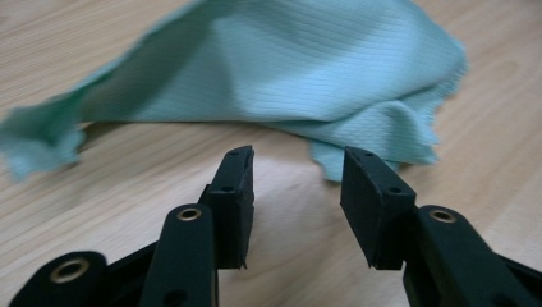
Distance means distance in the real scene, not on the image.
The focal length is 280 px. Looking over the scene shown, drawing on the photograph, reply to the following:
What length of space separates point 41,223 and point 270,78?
0.366 feet

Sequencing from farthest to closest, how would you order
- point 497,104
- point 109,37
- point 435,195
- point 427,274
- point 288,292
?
point 109,37
point 497,104
point 435,195
point 288,292
point 427,274

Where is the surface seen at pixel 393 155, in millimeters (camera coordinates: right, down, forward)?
(53, 1, 120)

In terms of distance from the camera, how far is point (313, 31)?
4.90 inches

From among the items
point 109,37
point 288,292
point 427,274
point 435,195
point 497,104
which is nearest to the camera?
point 427,274

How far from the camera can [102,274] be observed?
0.054 m

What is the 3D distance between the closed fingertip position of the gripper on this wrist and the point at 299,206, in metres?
0.015

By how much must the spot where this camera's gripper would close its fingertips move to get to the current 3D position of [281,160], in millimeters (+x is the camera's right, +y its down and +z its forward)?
(-5, -4, 14)

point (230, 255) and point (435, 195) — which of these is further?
point (435, 195)

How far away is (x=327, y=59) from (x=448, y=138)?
7.1 centimetres

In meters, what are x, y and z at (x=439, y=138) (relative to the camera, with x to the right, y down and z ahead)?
(0.083, -0.007, 0.136)

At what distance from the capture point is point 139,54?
0.119 metres

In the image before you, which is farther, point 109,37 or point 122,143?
point 109,37

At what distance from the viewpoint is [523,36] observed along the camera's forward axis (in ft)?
0.600

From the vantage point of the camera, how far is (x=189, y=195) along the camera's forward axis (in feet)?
0.384

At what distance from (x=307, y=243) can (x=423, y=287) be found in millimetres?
49

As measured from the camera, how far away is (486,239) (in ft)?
0.359

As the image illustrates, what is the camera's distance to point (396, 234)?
71 mm

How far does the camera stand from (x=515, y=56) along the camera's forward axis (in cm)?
17.1

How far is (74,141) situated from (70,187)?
2.2 centimetres

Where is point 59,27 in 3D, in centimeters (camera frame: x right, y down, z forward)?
(-13.7, -8.1, 17.7)

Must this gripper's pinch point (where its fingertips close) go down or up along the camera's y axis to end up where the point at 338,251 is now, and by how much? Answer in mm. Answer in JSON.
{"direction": "down", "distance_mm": 30}

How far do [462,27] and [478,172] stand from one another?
0.117 m

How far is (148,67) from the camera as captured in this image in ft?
0.402

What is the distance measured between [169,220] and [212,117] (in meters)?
0.074

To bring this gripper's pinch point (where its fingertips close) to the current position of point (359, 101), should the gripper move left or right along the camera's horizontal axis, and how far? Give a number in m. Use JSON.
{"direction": "right", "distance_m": 0.031}

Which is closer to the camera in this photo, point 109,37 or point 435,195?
point 435,195
